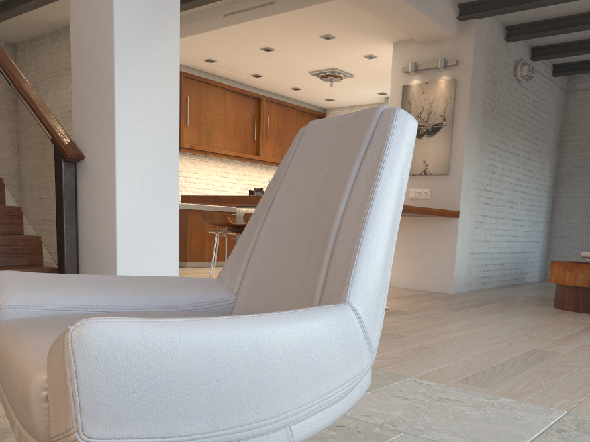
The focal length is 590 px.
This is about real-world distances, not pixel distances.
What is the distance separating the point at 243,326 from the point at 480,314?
427cm

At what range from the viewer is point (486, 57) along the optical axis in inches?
268

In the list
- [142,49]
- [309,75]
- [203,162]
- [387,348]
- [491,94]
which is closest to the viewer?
[387,348]

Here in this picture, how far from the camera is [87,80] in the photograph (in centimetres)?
361

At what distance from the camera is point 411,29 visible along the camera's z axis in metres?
6.48

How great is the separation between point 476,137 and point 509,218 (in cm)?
149

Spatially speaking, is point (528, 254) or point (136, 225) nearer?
point (136, 225)

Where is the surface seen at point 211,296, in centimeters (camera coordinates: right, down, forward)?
(-25, 22, 175)

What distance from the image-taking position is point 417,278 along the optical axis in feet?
22.3

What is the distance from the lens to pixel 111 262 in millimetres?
3461

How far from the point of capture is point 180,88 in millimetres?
8670

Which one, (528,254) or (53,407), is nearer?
(53,407)

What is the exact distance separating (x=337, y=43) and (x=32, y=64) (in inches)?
169

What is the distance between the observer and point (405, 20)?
245 inches

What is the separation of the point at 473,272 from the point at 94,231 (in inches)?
187

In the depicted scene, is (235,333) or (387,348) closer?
(235,333)

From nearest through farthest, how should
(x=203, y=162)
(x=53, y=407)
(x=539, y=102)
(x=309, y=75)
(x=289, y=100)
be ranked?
(x=53, y=407), (x=539, y=102), (x=309, y=75), (x=203, y=162), (x=289, y=100)

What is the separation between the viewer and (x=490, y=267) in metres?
7.32

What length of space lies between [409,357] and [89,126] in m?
2.27

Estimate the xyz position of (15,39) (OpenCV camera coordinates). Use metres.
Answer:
(-3.83, -2.45, 8.74)

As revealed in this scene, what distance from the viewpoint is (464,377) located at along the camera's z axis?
269 cm

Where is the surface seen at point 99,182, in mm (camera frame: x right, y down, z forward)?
(-1142, -213, 3541)

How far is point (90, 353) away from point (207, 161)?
29.3ft
